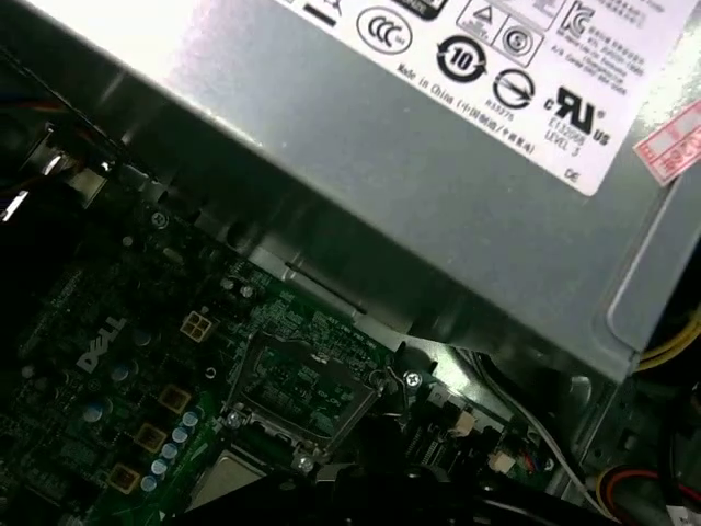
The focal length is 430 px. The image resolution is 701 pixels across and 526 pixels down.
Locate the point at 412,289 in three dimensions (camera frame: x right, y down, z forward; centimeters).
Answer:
(1.1, 0.4, 8.0)

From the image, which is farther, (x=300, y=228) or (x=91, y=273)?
(x=91, y=273)

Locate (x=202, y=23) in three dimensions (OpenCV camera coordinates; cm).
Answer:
(-2.0, -3.2, 5.6)

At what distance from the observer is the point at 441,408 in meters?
0.184

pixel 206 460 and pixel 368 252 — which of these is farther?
pixel 206 460

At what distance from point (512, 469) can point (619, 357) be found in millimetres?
163

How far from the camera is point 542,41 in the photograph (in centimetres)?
6.0

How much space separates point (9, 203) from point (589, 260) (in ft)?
0.569

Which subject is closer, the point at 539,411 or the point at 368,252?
the point at 368,252

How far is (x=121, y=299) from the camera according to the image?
0.615ft

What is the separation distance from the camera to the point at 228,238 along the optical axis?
0.197 meters

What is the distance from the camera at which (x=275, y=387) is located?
18.9cm

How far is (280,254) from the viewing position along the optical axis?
0.186 metres

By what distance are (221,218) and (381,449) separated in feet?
0.362

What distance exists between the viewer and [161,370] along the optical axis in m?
0.186

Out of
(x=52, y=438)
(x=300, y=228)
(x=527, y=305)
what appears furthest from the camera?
(x=52, y=438)

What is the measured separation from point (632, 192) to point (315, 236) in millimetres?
55

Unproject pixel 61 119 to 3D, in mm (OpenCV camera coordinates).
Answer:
(-102, -52, 151)

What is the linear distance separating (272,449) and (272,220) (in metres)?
0.119

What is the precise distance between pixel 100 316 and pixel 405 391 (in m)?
0.138

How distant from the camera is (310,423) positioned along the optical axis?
0.614ft

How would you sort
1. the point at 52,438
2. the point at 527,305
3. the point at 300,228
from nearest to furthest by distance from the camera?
the point at 527,305 < the point at 300,228 < the point at 52,438

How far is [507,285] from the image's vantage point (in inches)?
2.22
